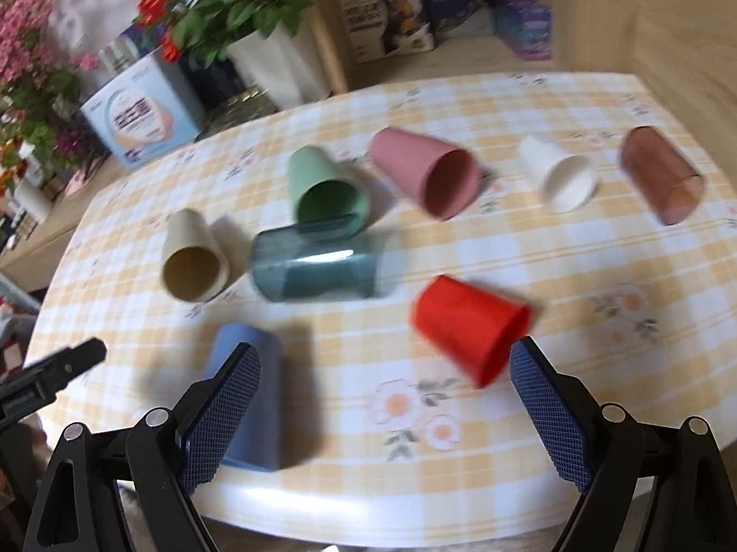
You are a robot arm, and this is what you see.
Measure the width of the pink cup at 413,165 from the image.
approx. 2.3 inches
Tell me: the red cup at 468,322 or the beige cup at 194,261, which is nearer the camera?
the red cup
I need to know which of the green cup at 325,191 and the pink cup at 413,165 is farther from the camera.
the green cup
